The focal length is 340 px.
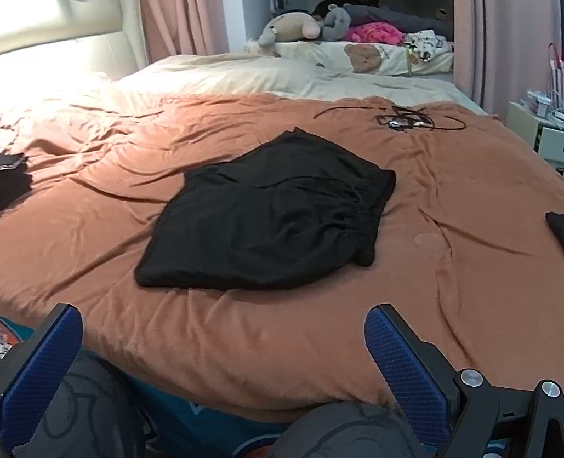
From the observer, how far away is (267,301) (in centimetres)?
29.4

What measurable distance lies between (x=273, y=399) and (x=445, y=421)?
7.35 inches

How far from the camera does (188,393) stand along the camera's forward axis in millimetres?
245

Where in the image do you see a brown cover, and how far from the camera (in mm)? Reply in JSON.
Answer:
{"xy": [129, 278], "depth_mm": 303}

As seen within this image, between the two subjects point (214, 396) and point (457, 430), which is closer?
point (457, 430)

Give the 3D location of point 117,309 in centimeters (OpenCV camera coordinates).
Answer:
(-14.0, 7.2, 27.0)

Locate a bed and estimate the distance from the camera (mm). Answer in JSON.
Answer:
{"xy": [173, 366], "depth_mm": 242}

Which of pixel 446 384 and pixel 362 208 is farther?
pixel 362 208

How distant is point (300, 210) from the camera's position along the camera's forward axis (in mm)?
399

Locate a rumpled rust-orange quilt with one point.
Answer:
[283, 333]

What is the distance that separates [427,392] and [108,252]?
339 mm

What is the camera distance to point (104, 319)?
0.861ft

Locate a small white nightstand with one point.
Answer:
[551, 136]

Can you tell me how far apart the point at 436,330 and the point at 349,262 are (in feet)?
0.376

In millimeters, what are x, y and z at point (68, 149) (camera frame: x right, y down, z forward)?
(-436, -163, 605)

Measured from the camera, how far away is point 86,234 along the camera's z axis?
365 mm

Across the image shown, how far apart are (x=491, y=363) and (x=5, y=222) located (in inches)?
23.86

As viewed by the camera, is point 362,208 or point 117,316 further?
point 362,208

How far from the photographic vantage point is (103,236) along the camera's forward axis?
0.364 m

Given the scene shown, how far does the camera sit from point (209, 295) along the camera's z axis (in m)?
0.291

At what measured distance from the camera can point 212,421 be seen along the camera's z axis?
28.4cm
